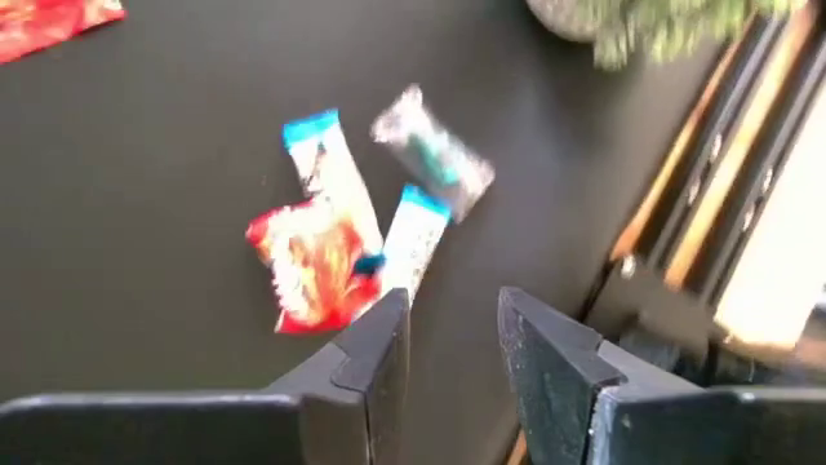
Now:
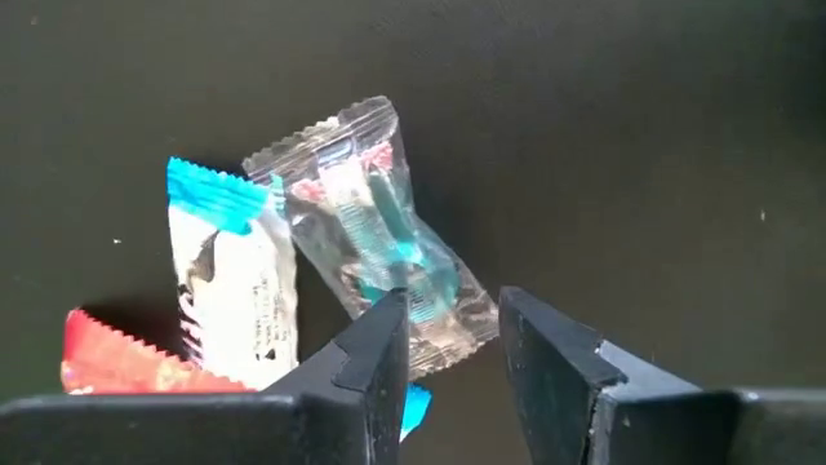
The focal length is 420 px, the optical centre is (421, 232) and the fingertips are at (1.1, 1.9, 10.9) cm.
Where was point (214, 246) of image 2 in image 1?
[323, 142]
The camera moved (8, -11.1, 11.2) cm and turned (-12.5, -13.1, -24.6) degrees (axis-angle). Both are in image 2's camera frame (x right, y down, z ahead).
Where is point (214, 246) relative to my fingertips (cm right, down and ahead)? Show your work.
Match in image 1: (323, 142)
Lens distortion: small
Corrected for the turn = (323, 142) rotated by (12.5, 13.1, 24.6) degrees = (484, 30)
Parallax in x = 484 − 214 = 270 px
Pixels from centre = 484 − 421 = 63 px
Depth = (focal length × move right − pixels from centre × move ahead) ÷ parallax = (420 × 8 − 63 × 11.2) ÷ 270 = (3360 − 705.6) ÷ 270 = 2654.4 ÷ 270 = 9.8 cm
Right of the camera = (x − centre x) × depth ÷ focal length = (214 − 421) × 9.8 ÷ 420 = -4.8 cm
Down from the camera = (y − centre y) × depth ÷ focal length = (246 − 232) × 9.8 ÷ 420 = 0.3 cm
From the fingertips = (right, down, depth) − fingertips = (-4.8, 0.3, 9.8) − (1.1, 1.9, 10.9) = (-5.9, -1.6, -1.1) cm
Would closing now pinch that exact spot? no
